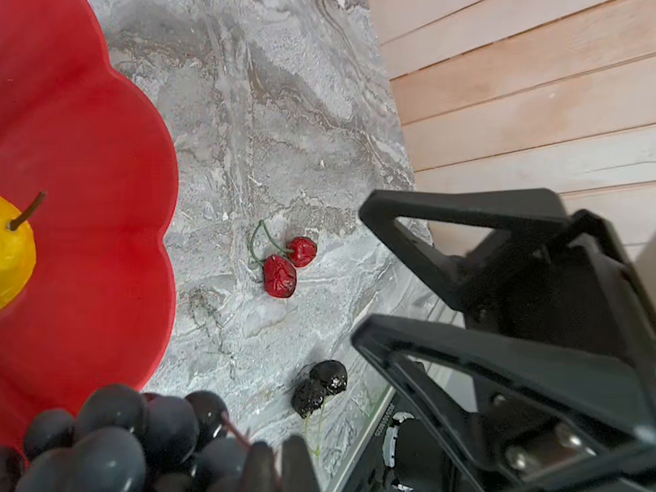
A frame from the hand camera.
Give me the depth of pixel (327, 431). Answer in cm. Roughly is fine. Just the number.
42

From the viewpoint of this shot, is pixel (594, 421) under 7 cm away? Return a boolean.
false

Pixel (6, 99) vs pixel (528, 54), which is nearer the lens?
pixel (6, 99)

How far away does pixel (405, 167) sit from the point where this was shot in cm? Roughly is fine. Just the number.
60

